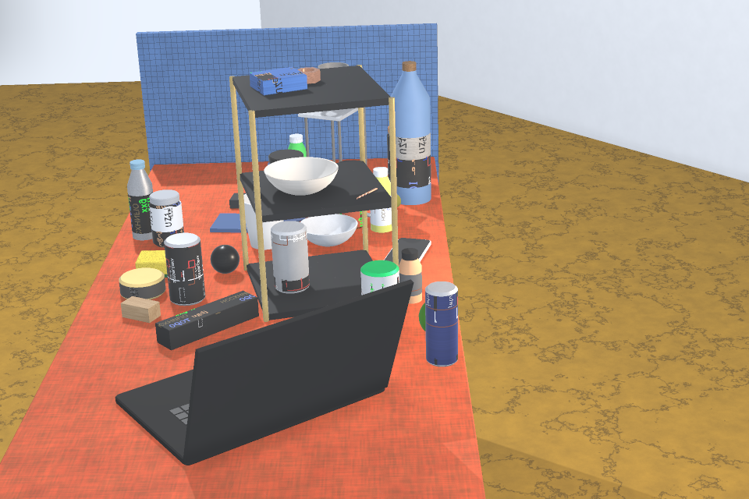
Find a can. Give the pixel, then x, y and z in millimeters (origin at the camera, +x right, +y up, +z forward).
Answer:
(142,283), at (-431, -63, 2285)

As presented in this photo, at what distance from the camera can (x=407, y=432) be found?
72.15 inches

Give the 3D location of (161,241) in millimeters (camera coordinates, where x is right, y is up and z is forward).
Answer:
(-438, 17, 2527)

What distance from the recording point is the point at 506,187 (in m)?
5.107

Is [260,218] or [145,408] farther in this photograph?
[260,218]

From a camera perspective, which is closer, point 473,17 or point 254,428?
point 254,428

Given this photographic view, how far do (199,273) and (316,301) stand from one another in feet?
0.729

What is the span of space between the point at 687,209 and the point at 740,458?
1.816 metres

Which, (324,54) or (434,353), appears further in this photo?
(324,54)

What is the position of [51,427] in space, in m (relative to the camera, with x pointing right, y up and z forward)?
(-0.492, -0.272, 1.876)

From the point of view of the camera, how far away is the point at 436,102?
9.800 ft

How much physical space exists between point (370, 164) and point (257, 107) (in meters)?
0.946

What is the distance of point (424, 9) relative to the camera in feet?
20.894

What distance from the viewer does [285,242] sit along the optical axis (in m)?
2.235

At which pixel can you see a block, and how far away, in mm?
(140, 309), 2204 mm

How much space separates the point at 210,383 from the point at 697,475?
1791 mm

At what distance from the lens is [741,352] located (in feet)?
12.124

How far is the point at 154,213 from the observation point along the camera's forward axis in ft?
8.230

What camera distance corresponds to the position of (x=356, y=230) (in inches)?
102.23
